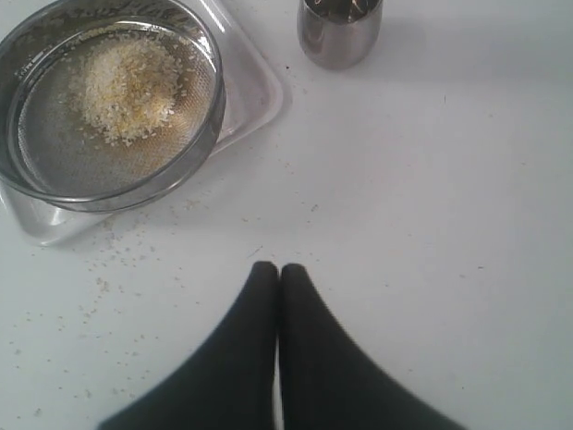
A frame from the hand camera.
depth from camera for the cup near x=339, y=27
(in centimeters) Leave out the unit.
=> 38.2
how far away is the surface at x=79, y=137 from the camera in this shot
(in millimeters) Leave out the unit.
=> 433
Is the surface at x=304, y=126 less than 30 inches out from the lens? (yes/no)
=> yes
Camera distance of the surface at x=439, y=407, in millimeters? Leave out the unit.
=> 352
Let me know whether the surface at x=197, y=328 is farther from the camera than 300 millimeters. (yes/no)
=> yes
